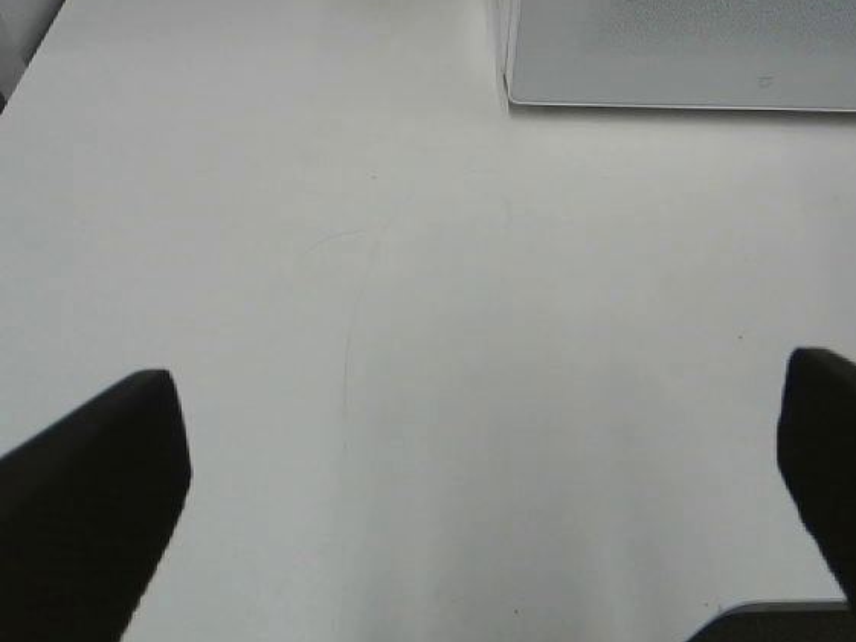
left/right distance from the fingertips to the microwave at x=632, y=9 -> Right: 9.8cm.
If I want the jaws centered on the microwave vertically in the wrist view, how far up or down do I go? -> Up: 4.2cm.
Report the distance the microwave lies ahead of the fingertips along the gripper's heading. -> 39.2cm.
